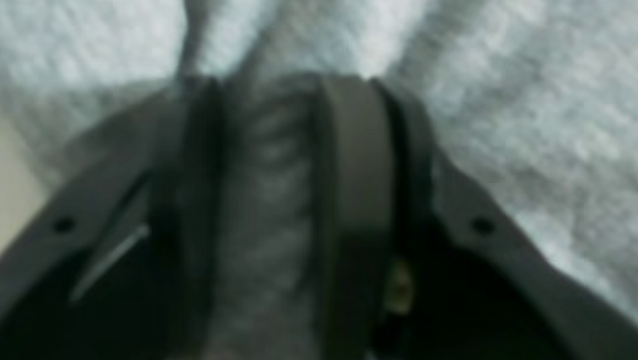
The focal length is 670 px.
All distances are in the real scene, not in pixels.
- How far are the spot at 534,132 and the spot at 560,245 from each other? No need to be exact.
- 2cm
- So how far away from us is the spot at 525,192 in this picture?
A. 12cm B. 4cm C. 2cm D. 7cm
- A. 12cm
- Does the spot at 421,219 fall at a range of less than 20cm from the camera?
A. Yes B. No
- A. Yes
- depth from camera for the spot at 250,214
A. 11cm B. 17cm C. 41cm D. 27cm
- A. 11cm
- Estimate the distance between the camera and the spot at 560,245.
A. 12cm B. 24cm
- A. 12cm
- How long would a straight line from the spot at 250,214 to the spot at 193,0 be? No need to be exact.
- 4cm
